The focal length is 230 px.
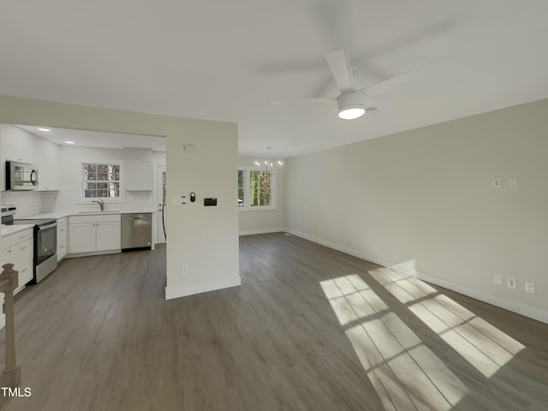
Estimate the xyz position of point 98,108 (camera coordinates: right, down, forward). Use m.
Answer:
(-2.13, -1.18, 2.84)

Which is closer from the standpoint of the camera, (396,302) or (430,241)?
(396,302)

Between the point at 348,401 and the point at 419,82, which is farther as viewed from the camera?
the point at 419,82

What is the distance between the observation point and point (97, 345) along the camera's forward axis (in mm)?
2266

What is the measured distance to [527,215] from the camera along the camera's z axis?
279 cm

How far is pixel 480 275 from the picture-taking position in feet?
10.4

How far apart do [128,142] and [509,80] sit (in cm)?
611

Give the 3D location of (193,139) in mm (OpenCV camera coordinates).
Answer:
(-1138, -921, 3289)

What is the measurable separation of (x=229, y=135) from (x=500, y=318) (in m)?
4.13

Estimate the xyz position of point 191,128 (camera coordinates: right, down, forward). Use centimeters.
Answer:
(-116, -108, 327)

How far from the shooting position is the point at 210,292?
3.43 m

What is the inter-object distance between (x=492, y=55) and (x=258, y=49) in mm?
1808

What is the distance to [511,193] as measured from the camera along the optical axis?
2.90 m

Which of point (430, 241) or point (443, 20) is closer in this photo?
point (443, 20)

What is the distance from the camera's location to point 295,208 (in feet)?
24.2

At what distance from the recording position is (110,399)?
1.67 metres

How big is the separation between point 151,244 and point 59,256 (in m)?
1.66

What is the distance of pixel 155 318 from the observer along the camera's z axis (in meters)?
2.76

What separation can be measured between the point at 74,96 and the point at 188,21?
196cm

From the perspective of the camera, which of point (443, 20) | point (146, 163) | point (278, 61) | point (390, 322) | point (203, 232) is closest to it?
point (443, 20)

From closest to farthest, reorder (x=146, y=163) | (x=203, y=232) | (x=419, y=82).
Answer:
1. (x=419, y=82)
2. (x=203, y=232)
3. (x=146, y=163)

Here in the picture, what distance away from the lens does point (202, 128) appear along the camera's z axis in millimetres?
3332

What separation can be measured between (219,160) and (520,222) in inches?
155
